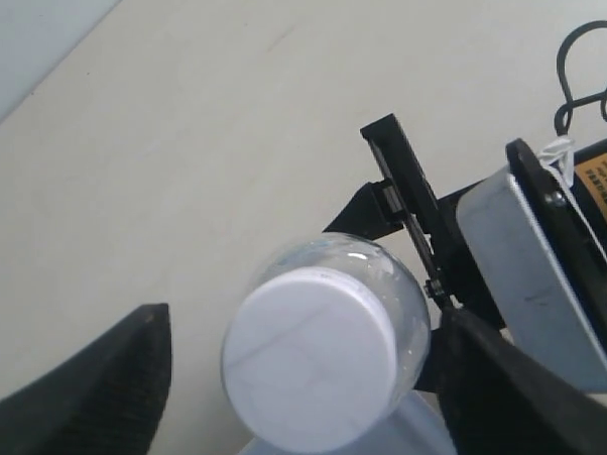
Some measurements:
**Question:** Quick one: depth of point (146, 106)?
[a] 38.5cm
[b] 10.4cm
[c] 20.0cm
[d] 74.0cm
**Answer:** [a]

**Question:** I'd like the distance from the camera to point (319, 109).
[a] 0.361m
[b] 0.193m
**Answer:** [a]

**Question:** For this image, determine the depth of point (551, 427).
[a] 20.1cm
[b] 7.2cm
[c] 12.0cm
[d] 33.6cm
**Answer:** [b]

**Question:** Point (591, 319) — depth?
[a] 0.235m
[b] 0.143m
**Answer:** [b]

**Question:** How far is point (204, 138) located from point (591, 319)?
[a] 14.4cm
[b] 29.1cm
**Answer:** [b]

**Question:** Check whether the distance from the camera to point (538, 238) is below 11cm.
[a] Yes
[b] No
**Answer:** [b]

